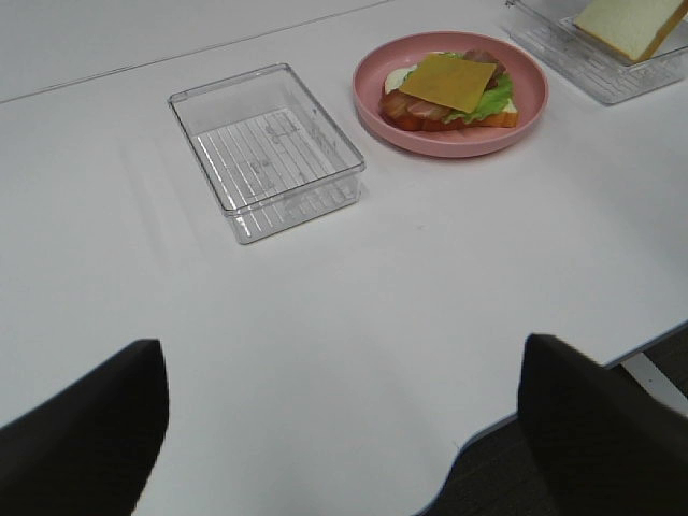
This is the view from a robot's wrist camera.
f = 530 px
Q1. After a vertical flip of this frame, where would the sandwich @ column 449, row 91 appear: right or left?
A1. right

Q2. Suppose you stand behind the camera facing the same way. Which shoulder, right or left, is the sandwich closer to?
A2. right

